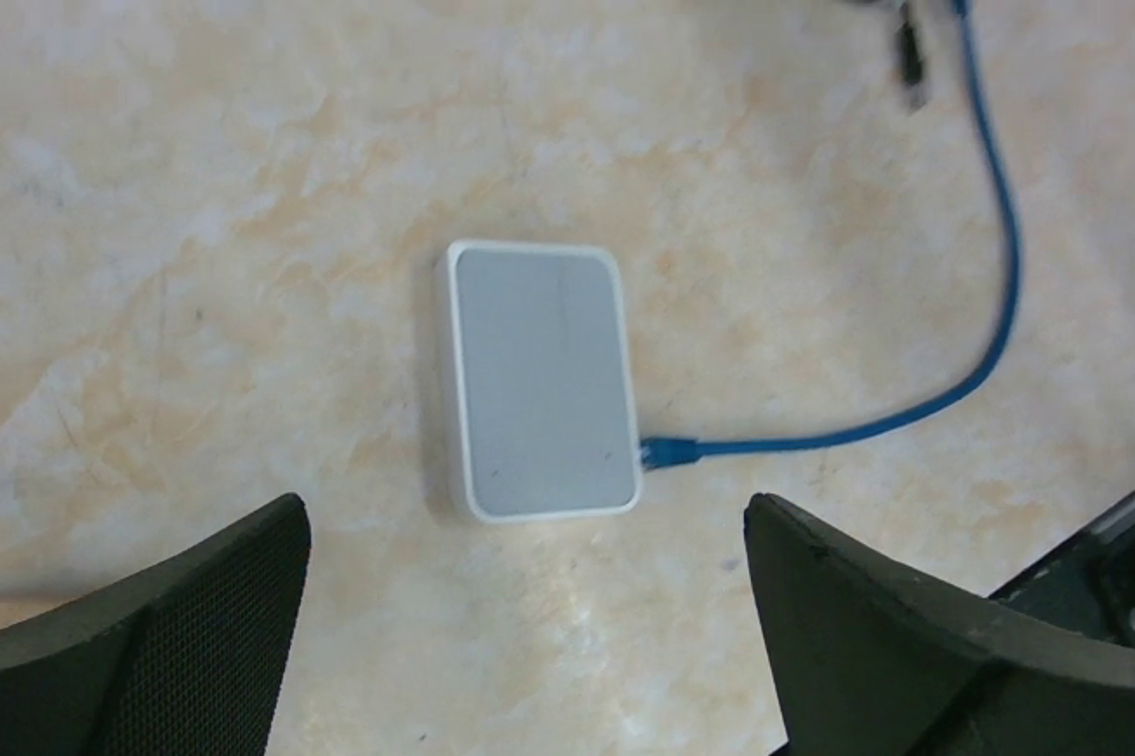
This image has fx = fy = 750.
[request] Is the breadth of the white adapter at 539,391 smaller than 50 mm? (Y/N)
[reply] N
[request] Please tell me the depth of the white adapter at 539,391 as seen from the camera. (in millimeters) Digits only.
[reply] 276
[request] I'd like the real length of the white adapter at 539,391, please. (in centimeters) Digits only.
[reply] 10.3
